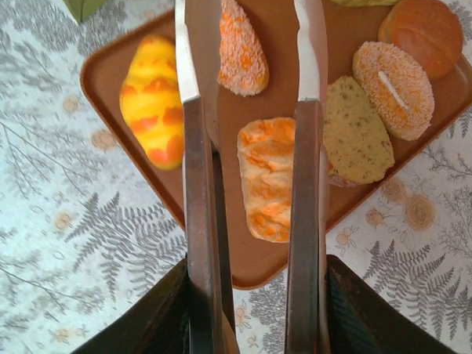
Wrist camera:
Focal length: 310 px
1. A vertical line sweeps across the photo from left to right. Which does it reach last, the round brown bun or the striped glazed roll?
the round brown bun
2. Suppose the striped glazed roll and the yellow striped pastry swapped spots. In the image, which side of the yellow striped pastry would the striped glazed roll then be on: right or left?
left
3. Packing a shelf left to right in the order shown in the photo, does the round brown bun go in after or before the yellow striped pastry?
after
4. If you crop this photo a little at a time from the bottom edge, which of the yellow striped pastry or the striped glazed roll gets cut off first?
the striped glazed roll
